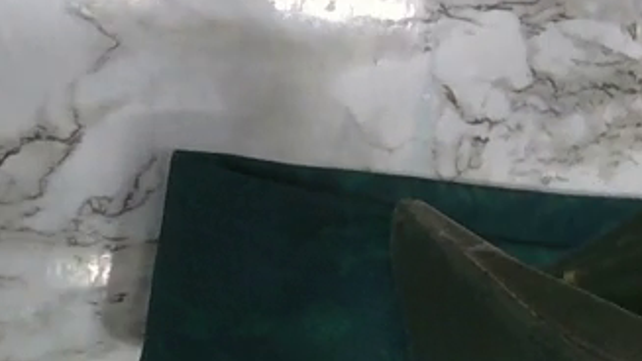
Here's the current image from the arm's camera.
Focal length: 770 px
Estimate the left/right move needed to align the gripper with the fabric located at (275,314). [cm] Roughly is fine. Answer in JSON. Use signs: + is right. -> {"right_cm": 2}
